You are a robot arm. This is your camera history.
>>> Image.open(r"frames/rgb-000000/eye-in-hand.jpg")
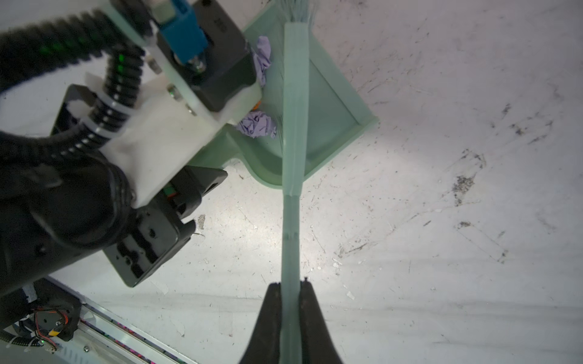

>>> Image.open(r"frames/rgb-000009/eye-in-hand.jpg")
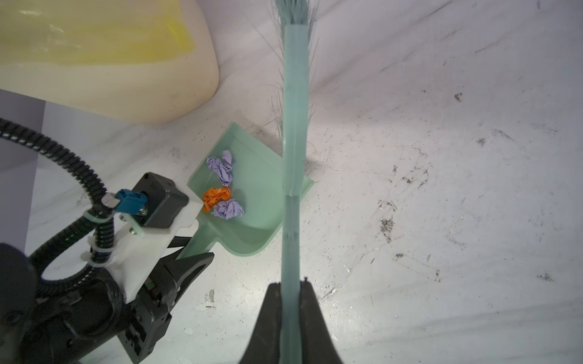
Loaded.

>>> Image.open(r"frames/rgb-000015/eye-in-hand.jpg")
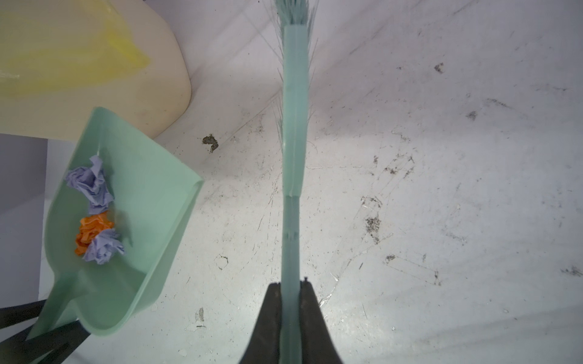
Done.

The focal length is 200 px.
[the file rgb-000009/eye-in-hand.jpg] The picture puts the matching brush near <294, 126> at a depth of 9 centimetres.
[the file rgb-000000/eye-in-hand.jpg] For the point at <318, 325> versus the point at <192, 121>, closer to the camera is the point at <318, 325>.
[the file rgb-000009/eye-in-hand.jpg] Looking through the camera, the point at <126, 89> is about 25 centimetres away.
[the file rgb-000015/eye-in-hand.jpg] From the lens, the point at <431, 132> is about 21 centimetres away.
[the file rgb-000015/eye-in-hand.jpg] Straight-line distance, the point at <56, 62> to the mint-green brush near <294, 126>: 25 centimetres.
